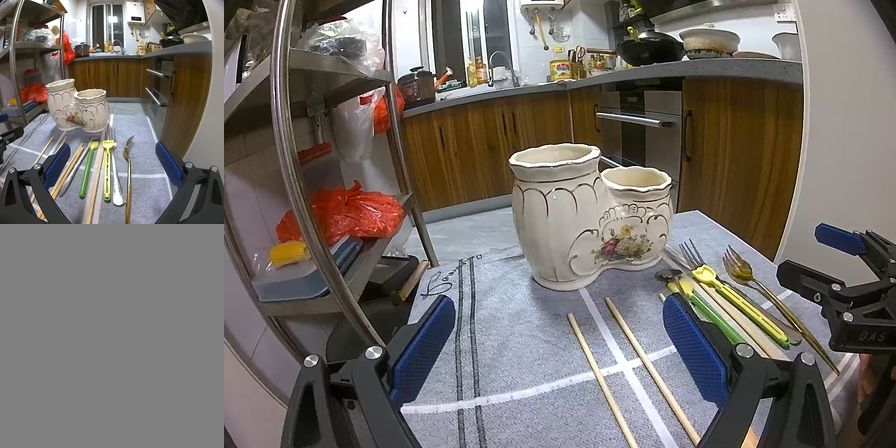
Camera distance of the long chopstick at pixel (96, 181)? About 0.15 m
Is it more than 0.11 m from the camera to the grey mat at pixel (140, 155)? Yes
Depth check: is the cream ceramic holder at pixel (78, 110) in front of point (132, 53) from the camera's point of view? Yes
